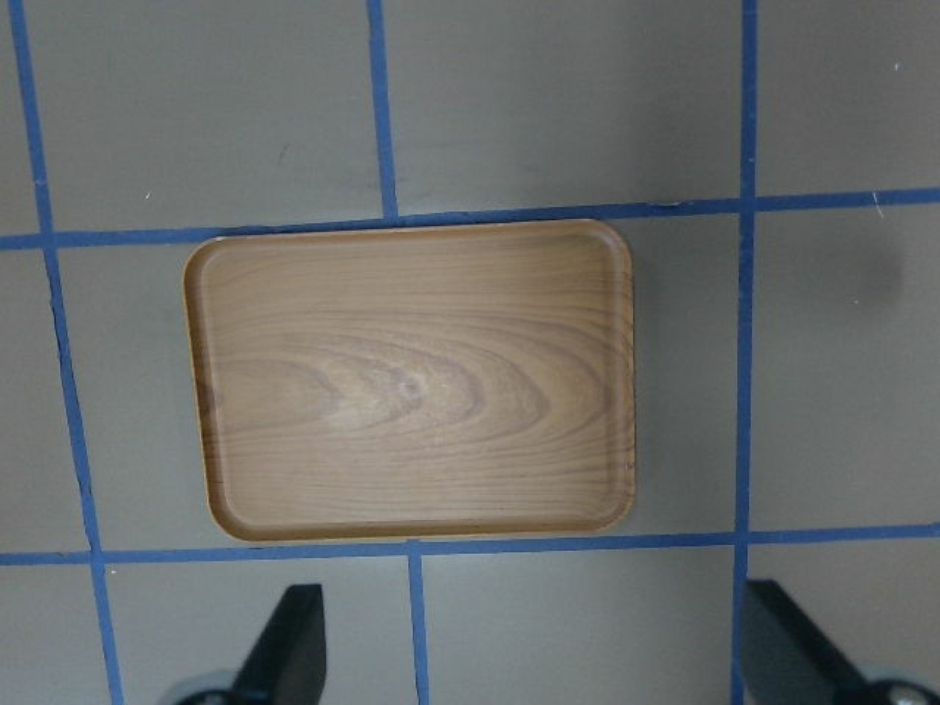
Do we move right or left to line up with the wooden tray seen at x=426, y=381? left
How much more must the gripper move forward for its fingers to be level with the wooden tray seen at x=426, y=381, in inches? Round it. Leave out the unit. 13
